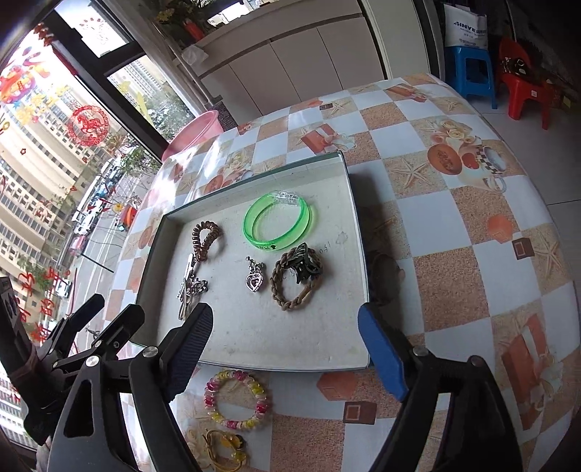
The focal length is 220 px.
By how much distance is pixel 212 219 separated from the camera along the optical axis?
1.020 ft

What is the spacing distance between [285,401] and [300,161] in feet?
0.801

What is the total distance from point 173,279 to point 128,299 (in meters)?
0.129

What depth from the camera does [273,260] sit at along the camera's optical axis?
0.228 metres

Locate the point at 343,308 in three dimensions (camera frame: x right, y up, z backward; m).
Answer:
(0.049, -0.050, -0.177)

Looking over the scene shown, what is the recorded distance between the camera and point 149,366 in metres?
0.062

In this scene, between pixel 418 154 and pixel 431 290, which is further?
pixel 418 154

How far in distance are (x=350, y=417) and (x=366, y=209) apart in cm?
19.3

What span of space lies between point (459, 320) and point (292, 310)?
0.481 feet

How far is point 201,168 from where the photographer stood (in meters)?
0.426

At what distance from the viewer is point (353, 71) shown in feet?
3.254

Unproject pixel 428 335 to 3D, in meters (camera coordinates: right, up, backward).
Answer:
(0.111, -0.068, -0.137)

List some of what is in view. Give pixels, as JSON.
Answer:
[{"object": "pink-and-yellow bead bracelet", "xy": [238, 399]}]

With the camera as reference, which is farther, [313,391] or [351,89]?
[351,89]

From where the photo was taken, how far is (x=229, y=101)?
4.050ft

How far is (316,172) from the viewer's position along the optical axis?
24.8 centimetres

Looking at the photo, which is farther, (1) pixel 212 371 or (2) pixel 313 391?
(1) pixel 212 371

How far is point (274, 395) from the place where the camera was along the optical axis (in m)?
0.165
